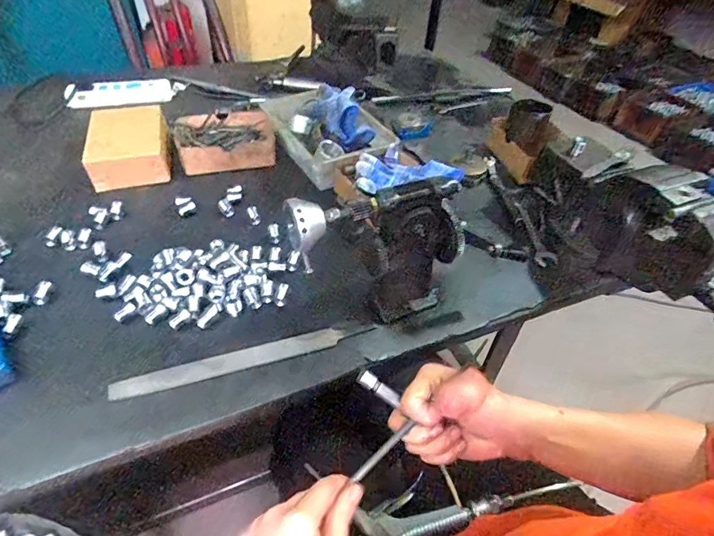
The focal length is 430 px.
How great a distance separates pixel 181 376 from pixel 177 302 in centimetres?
10.3

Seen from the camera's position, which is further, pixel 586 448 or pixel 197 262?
pixel 197 262

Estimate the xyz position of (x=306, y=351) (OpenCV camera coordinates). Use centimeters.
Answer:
(-6.0, 9.9, 50.7)

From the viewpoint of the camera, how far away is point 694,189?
1.797 ft

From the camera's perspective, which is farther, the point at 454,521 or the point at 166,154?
the point at 166,154

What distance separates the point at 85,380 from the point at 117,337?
5.9cm

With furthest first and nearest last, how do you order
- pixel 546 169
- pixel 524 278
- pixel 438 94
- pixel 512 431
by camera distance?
pixel 438 94
pixel 546 169
pixel 524 278
pixel 512 431

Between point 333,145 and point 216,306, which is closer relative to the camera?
point 216,306

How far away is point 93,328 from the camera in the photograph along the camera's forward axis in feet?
1.691

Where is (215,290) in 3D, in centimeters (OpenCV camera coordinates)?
(-18.1, 2.9, 54.4)

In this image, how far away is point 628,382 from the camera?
1.342m

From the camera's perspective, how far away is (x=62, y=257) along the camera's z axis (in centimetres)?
59.2

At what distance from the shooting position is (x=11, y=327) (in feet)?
1.622

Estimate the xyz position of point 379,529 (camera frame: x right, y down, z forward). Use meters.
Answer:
(0.024, 0.283, 0.461)

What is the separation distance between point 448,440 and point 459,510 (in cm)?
18.1

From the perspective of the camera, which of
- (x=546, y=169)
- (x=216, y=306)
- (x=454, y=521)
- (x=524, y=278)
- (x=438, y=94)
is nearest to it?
(x=454, y=521)

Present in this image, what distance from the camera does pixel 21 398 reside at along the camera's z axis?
44.8cm

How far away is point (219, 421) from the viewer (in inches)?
17.94

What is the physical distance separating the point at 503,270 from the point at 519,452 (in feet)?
0.989

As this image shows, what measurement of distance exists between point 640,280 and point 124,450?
68.0 centimetres

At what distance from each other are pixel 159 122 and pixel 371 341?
0.566 meters

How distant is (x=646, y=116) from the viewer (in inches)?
85.41

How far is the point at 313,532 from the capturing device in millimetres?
297
